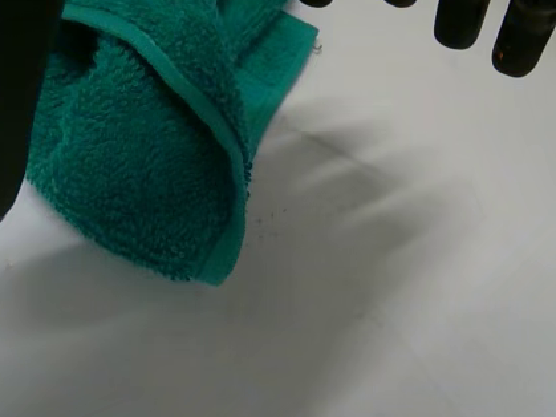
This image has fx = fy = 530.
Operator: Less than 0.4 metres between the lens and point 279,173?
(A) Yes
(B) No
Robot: (A) Yes
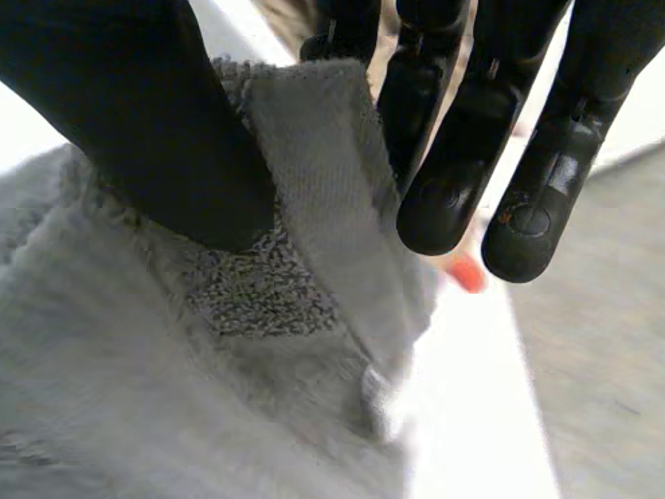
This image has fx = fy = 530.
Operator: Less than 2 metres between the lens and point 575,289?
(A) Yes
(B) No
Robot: (A) Yes
